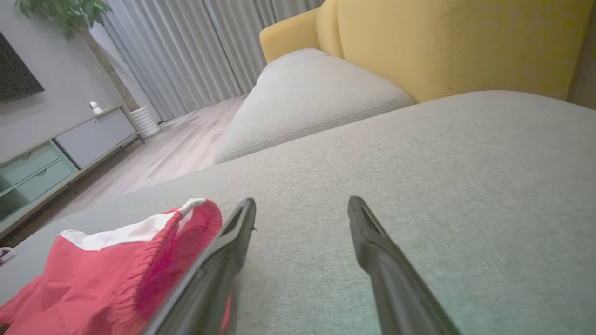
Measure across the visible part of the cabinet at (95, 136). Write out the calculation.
Real size ≈ 32.0 cm
Opposite edges: (86, 122), (105, 152)
Size in pixels = √((105 − 86)² + (152 − 122)²) = 36 px
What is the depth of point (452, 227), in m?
0.17
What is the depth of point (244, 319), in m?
0.16
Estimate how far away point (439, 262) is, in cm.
15.5
